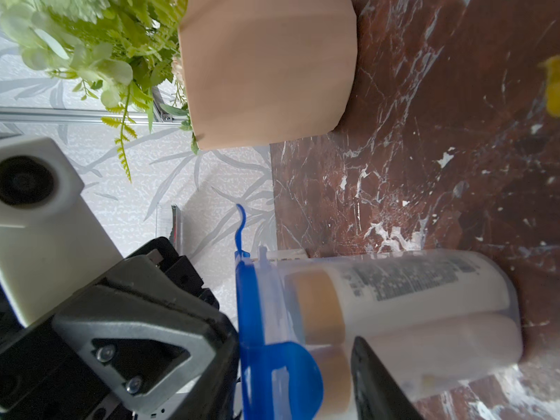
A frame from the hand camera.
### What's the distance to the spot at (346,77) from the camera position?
~26.5 centimeters

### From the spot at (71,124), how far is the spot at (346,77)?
~96.7 centimeters

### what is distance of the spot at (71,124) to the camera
~83.2 centimeters

